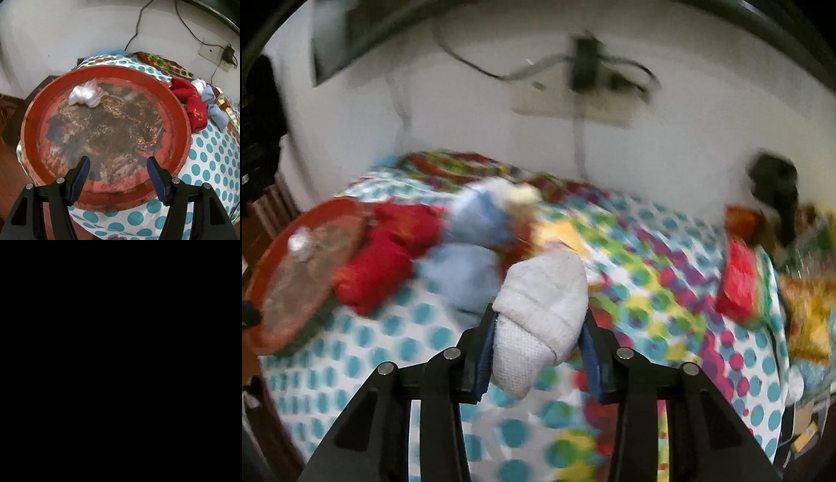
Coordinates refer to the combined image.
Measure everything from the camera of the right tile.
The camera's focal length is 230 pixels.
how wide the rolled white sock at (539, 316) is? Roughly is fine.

about 0.04 m

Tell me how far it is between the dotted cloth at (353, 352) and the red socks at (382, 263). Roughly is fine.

about 0.10 m

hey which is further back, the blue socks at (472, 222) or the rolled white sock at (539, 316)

the blue socks

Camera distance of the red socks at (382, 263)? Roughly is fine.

about 0.19 m

